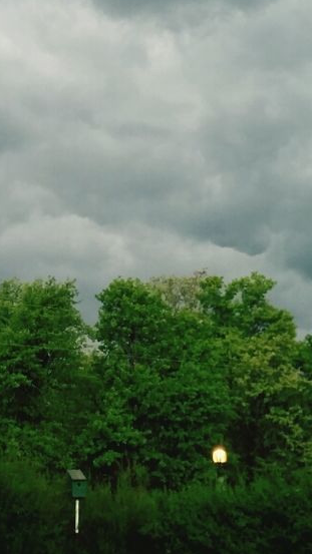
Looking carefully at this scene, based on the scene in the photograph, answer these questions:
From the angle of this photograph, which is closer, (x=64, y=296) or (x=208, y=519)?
(x=208, y=519)

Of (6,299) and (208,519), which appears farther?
(6,299)

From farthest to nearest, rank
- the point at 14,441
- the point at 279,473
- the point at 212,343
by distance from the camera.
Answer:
1. the point at 212,343
2. the point at 14,441
3. the point at 279,473

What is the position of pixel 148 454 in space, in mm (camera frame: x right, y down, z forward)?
(-384, 7876, 37713)

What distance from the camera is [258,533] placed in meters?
13.8

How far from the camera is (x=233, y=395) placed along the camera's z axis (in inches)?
1768

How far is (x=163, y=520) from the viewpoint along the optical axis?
16.1 metres

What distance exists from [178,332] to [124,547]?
82.7 ft

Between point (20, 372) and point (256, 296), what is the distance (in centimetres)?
1699

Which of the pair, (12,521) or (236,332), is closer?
(12,521)

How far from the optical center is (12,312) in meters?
40.4

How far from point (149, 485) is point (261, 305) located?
1363 cm

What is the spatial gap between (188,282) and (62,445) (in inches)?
876

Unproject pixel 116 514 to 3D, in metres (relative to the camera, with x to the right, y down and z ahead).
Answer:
(-0.82, 4.71, 16.92)

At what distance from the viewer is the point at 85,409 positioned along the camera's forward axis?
131ft

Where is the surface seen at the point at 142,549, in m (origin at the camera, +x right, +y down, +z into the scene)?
(-0.29, 5.29, 16.71)

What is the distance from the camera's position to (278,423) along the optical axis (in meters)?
45.4

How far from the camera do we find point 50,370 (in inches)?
1551

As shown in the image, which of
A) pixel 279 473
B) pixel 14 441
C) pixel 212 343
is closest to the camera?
pixel 279 473

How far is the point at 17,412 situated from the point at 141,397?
5889 mm

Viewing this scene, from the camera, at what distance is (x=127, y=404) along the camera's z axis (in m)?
39.4

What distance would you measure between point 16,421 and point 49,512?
2285cm

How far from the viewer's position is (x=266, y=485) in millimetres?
14028
